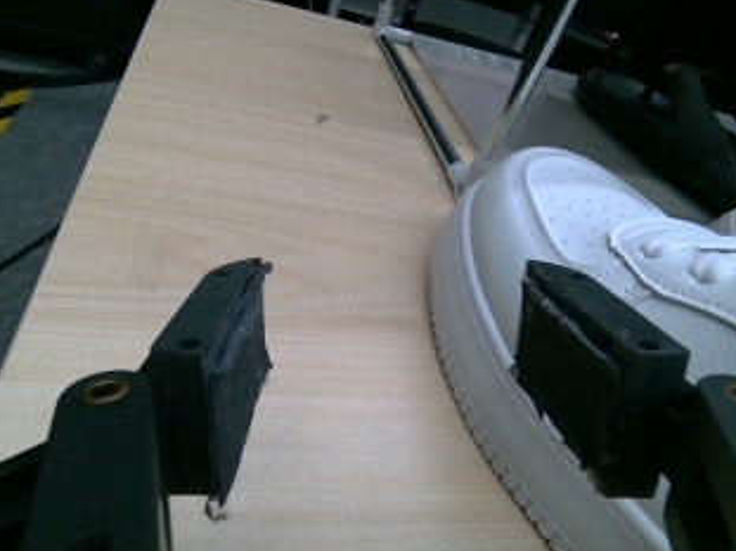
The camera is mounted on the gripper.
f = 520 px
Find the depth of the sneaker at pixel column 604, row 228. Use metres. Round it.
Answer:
About 0.17 m.
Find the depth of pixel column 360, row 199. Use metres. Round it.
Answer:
About 0.25 m.
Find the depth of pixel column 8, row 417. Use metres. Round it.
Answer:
About 0.13 m.
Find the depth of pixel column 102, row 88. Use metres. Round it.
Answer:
About 1.43 m.
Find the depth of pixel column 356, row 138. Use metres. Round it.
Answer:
About 0.30 m.
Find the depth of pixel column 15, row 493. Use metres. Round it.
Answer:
About 0.06 m.
